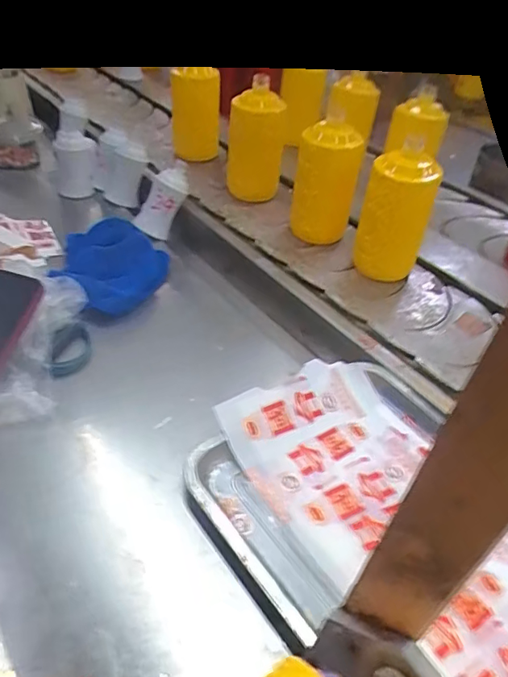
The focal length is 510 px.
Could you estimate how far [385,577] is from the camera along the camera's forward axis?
0.840 ft

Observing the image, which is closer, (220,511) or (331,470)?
(220,511)

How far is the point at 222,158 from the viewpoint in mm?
1001

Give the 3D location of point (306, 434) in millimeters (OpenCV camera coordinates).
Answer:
(52, 95, 504)

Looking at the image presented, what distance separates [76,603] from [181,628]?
0.08m

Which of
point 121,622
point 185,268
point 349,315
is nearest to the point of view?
point 121,622

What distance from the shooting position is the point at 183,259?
76.2 cm

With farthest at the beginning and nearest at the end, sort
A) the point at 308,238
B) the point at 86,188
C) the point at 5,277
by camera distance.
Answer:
the point at 86,188 → the point at 308,238 → the point at 5,277

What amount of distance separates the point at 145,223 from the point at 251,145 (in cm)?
24.3

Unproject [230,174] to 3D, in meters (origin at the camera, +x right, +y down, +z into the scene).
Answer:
(-0.043, -0.297, 0.922)

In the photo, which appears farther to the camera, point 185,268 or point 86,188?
point 86,188

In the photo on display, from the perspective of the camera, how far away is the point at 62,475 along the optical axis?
44.3cm

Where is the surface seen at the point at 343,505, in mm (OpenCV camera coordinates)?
(80, 150, 455)

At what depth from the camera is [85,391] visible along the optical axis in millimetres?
547

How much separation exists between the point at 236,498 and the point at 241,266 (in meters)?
0.37

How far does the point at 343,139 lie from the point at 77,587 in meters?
0.65

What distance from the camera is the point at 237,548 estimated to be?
0.39 metres

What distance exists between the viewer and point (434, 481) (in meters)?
0.21

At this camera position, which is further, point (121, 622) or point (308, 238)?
point (308, 238)

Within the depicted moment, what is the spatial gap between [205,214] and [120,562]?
599 mm

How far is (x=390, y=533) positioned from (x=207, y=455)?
24.6 cm

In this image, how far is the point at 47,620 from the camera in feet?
1.17

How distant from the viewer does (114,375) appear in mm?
576
